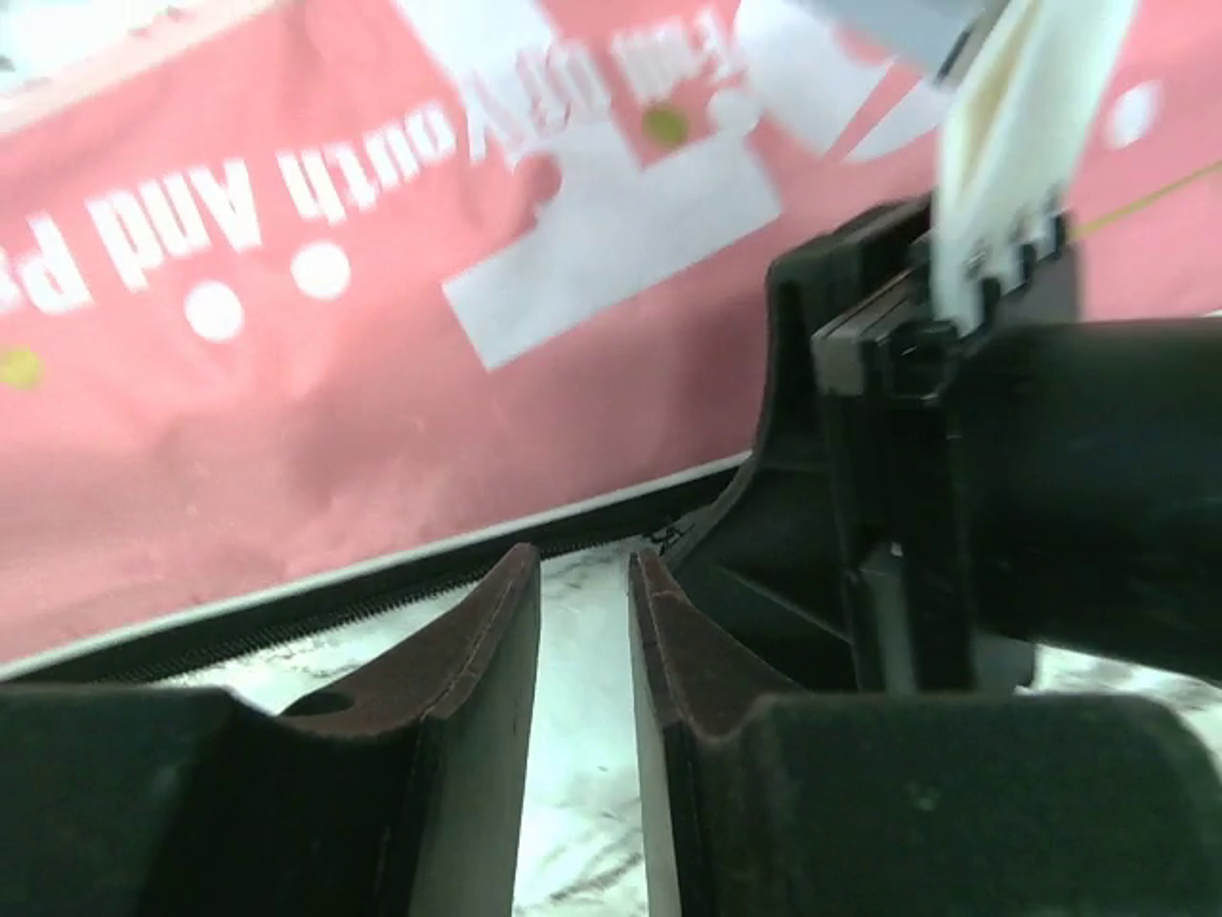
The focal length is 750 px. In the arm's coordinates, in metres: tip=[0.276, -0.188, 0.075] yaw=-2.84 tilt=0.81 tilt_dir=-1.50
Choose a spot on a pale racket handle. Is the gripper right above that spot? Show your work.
Pale racket handle: pixel (1028, 96)
Spot straight below the gripper: (538, 511)
Error right in the picture: about 0.056 m
Error up in the picture: about 0.077 m
Picture right, in the arm's axes = (cos(yaw), sin(yaw)) = (cos(-2.84), sin(-2.84)) = (-0.955, -0.297)
Picture up, in the arm's axes = (-sin(yaw), cos(yaw)) = (0.297, -0.955)
Move = error right * picture right + error up * picture up = 0.056 * (-0.955, -0.297) + 0.077 * (0.297, -0.955) = (-0.031, -0.090) m
Target = tip + move = (0.276, -0.188) + (-0.031, -0.090) = (0.245, -0.278) m
Distance to move = sqrt((-0.031)^2 + (-0.090)^2) = 0.095 m
Lined up (within 0.02 m)? 0.095 >= 0.02, so no
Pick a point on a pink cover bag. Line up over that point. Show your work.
Pink cover bag: pixel (375, 277)
Spot straight below the gripper: (538, 511)
Error right in the picture: about -0.044 m
Error up in the picture: about 0.065 m
Picture right, in the arm's axes = (cos(yaw), sin(yaw)) = (cos(-2.84), sin(-2.84)) = (-0.955, -0.297)
Picture up, in the arm's axes = (-sin(yaw), cos(yaw)) = (0.297, -0.955)
Move = error right * picture right + error up * picture up = -0.044 * (-0.955, -0.297) + 0.065 * (0.297, -0.955) = (0.061, -0.049) m
Target = tip + move = (0.276, -0.188) + (0.061, -0.049) = (0.337, -0.237) m
Distance to move = sqrt(0.061^2 + (-0.049)^2) = 0.078 m
Lined up to begin with (within 0.02 m)? 0.078 >= 0.02, so no
